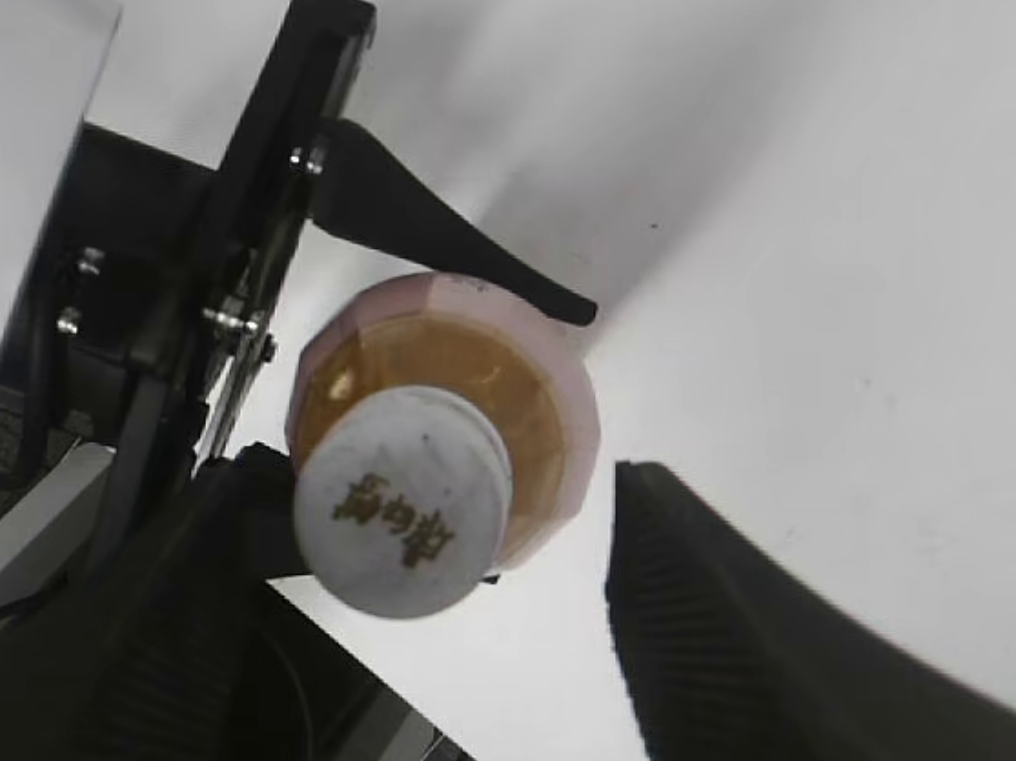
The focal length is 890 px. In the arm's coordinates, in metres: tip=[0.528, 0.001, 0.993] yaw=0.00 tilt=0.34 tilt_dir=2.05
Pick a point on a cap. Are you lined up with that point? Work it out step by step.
Cap: pixel (399, 503)
Going straight down, the gripper lands at: (429, 535)
Offset right in the image ≈ -0.003 m
Offset up in the image ≈ 0.006 m
Image right, in the arm's axes = (cos(yaw), sin(yaw)) = (cos(0.00), sin(0.00)) = (1.000, 0.000)
Image up, in the arm's axes = (-sin(yaw), cos(yaw)) = (0.000, 1.000)
Move = offset right × image right + offset up × image up = -0.003 × (1.000, 0.000) + 0.006 × (0.000, 1.000) = (-0.003, 0.006) m
Goal = tip + move = (0.528, 0.001) + (-0.003, 0.006) = (0.525, 0.007) m
Distance to move = √((-0.003)² + 0.006²) = 0.007 m
Lined up (within 0.02 m)? 0.007 < 0.02, so yes
